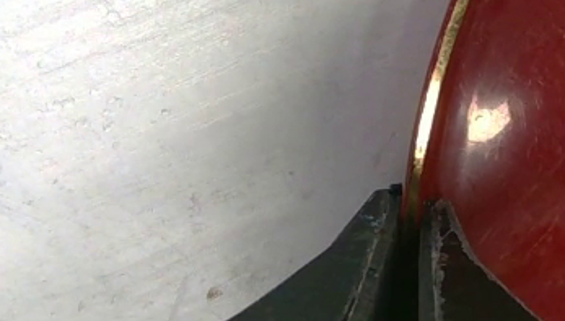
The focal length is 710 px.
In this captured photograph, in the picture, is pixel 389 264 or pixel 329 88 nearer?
pixel 389 264

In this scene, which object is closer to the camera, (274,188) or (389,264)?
(389,264)

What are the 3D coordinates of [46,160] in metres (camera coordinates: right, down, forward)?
(-0.044, 0.000, 0.149)

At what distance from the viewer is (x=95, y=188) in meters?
0.15

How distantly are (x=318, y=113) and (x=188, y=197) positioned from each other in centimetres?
3.2

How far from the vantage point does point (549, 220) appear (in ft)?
0.51

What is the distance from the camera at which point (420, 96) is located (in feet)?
0.42

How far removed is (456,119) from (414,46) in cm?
1.9

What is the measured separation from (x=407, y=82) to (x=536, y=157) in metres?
0.04

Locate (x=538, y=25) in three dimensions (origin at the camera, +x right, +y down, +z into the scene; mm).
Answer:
(54, -28, 140)

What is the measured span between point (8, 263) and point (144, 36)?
0.05 metres

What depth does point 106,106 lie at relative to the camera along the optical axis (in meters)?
0.14

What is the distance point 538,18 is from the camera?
0.14 meters

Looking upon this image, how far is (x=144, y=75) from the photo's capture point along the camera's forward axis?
143 mm

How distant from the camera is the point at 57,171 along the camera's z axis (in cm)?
15.0

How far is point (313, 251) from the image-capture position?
6.09 inches

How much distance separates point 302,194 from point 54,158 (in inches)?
1.90

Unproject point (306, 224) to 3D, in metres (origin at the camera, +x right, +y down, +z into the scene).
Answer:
(0.006, 0.013, 0.152)

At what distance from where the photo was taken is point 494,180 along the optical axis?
15.2 centimetres

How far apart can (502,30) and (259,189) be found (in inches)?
2.38
